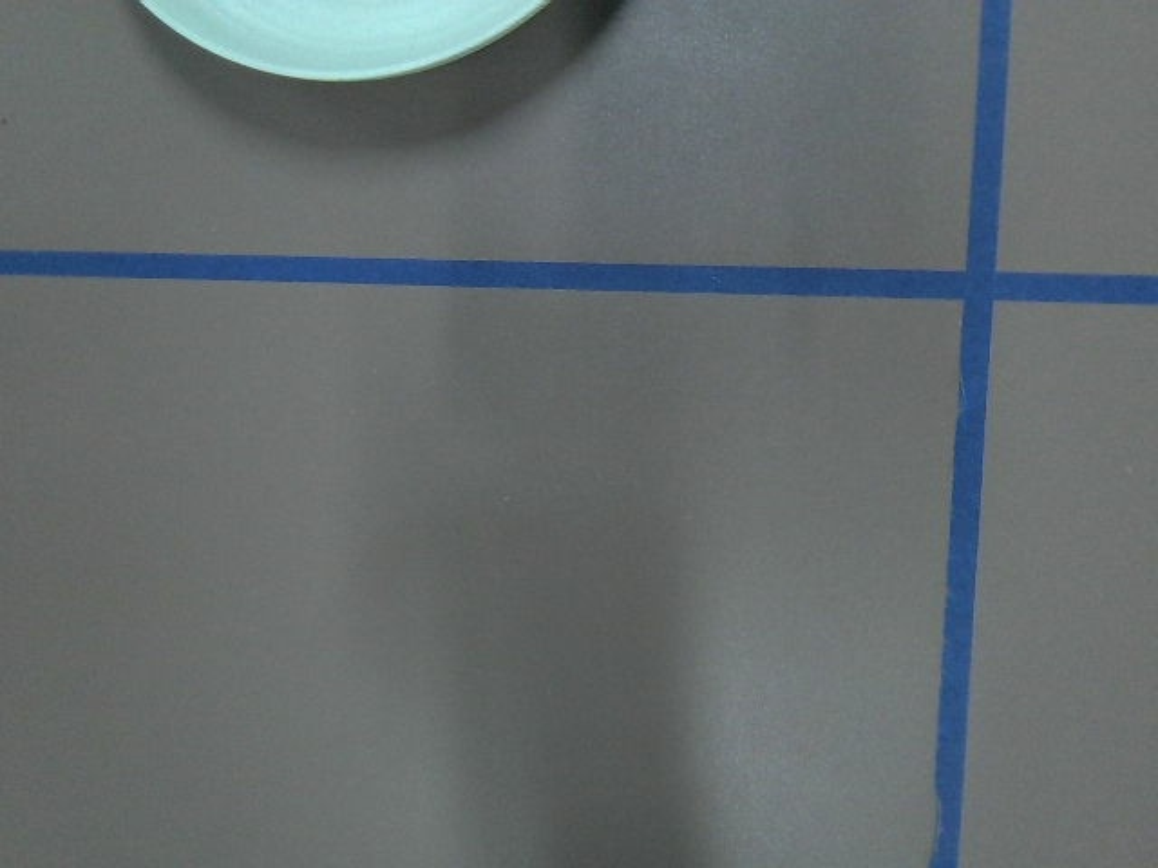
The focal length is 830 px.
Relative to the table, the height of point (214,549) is 0.0 cm.
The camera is 31.1 cm above the table.
